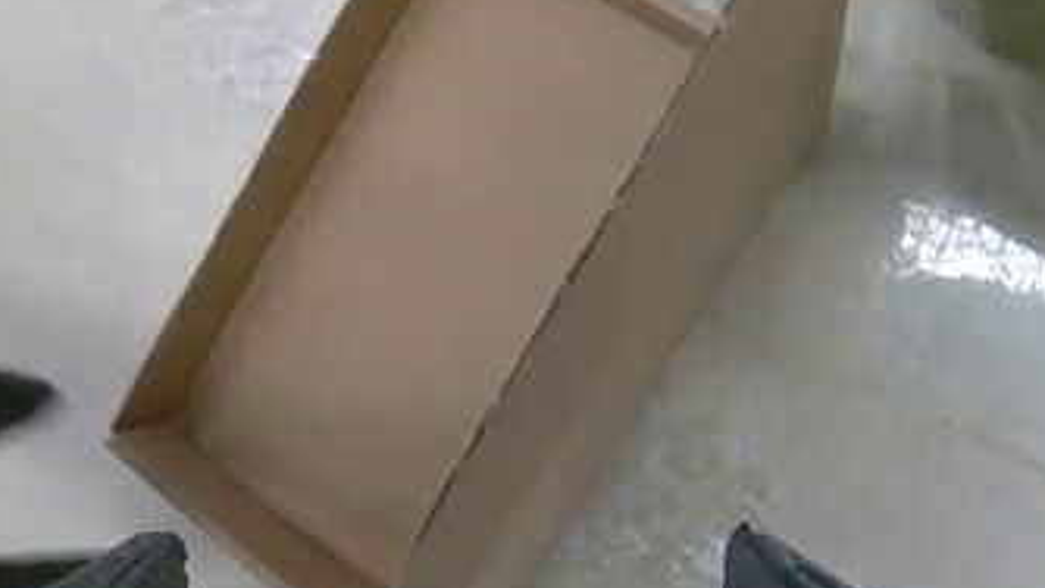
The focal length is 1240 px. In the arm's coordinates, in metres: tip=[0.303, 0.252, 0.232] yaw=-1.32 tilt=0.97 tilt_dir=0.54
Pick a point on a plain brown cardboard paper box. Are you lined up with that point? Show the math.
Plain brown cardboard paper box: at (520, 157)
Going straight down, the gripper lands at: (745, 491)
Offset right in the picture ≈ -0.065 m
Offset up in the picture ≈ 0.100 m
Picture right, in the arm's axes = (cos(yaw), sin(yaw)) = (cos(-1.32), sin(-1.32)) = (0.248, -0.969)
Picture up, in the arm's axes = (-sin(yaw), cos(yaw)) = (0.969, 0.248)
Move = offset right * picture right + offset up * picture up = -0.065 * (0.248, -0.969) + 0.100 * (0.969, 0.248) = (0.081, 0.088) m
New position = tip + move = (0.303, 0.252) + (0.081, 0.088) = (0.384, 0.340) m
Length of the move = sqrt(0.081^2 + 0.088^2) = 0.120 m
Lined up (within 0.02 m)? 0.120 >= 0.02, so no
